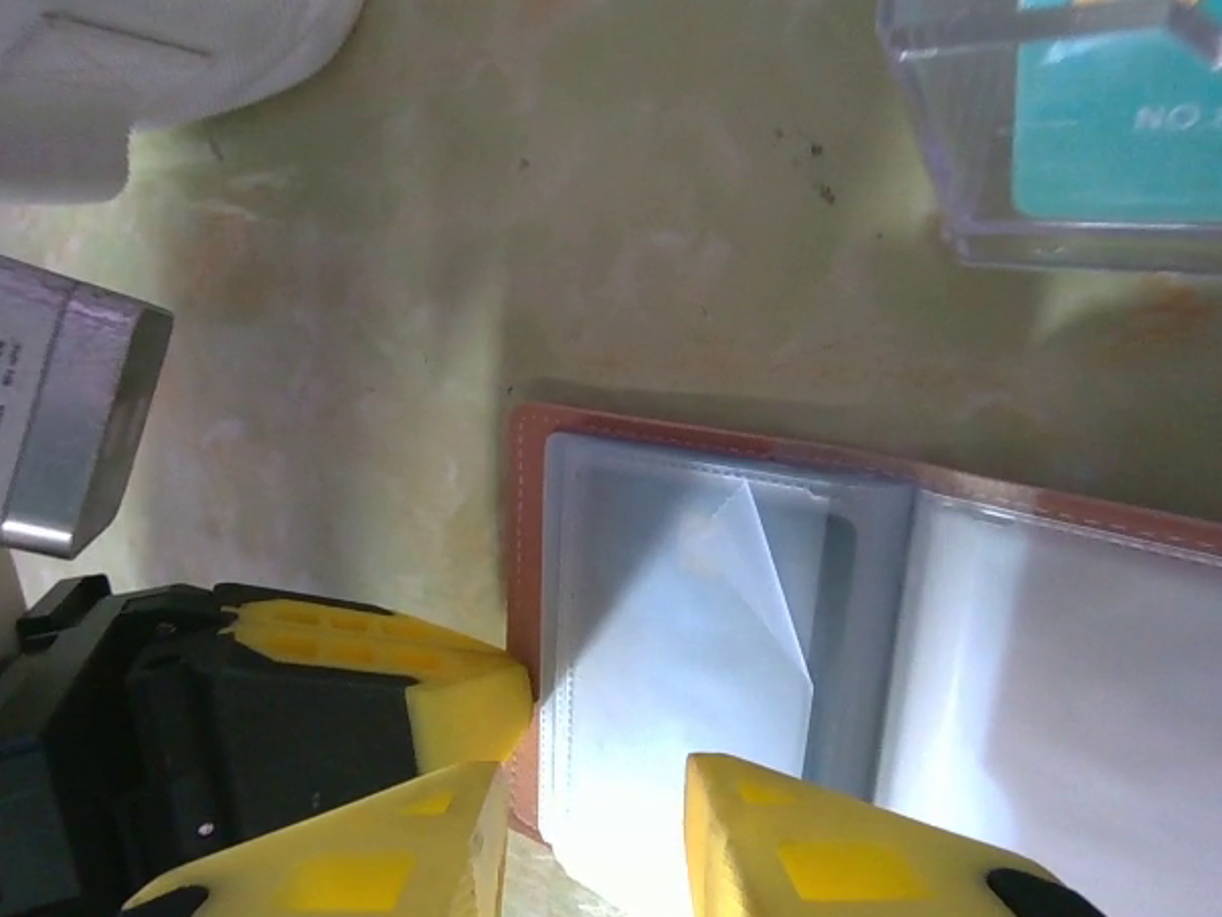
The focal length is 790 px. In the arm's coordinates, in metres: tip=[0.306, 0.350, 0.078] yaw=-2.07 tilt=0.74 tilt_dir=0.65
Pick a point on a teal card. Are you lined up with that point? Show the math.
Teal card: pixel (1115, 110)
Going straight down, the gripper lands at: (779, 670)
Gap right in the picture ≈ 0.042 m
Gap up in the picture ≈ 0.076 m
Picture right, in the arm's axes = (cos(yaw), sin(yaw)) = (cos(-2.07), sin(-2.07)) = (-0.479, -0.878)
Picture up, in the arm's axes = (-sin(yaw), cos(yaw)) = (0.878, -0.479)
Move = gap right * picture right + gap up * picture up = 0.042 * (-0.479, -0.878) + 0.076 * (0.878, -0.479) = (0.047, -0.073) m
New position = tip + move = (0.306, 0.350) + (0.047, -0.073) = (0.353, 0.277) m
Length of the move = sqrt(0.047^2 + (-0.073)^2) = 0.087 m
Lined up (within 0.02 m)? 0.087 >= 0.02, so no
